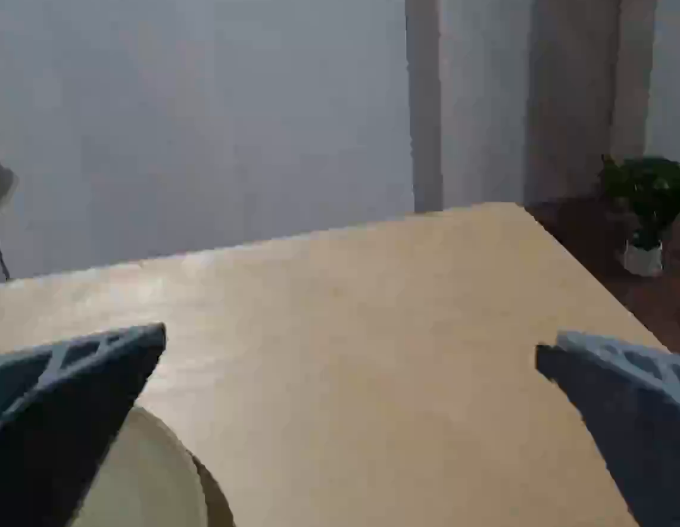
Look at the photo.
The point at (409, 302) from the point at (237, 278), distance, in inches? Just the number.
4.9
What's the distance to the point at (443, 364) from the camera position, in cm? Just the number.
32.9
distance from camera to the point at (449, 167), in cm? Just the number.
192.3
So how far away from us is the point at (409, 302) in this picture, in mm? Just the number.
377
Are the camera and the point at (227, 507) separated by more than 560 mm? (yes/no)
no
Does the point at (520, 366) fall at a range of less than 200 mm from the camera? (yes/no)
no
